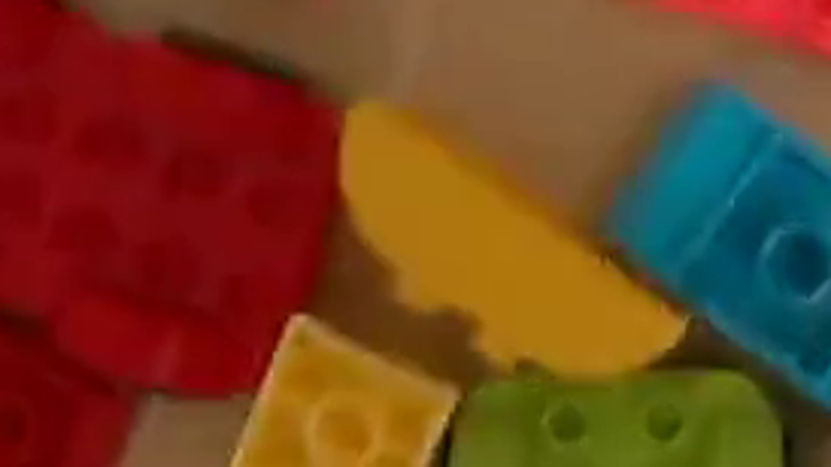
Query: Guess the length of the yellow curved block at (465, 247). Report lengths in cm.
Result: Around 5.8 cm.
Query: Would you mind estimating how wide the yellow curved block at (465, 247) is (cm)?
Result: Around 2.1 cm.
